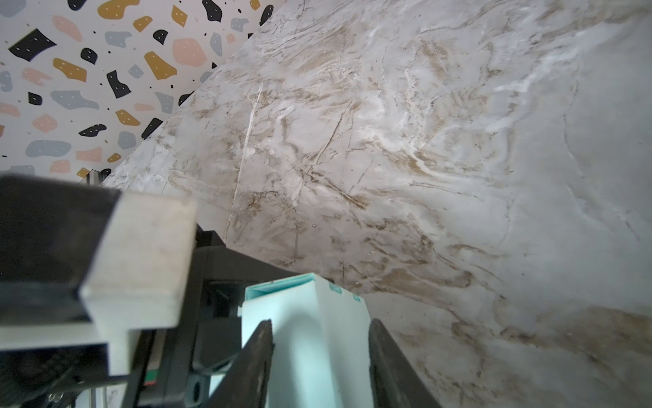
the white block seen at column 141, row 264 left/right of gripper: Left
gripper-frame vertical shift to the white block seen at column 141, row 264: Up by 1.8 inches
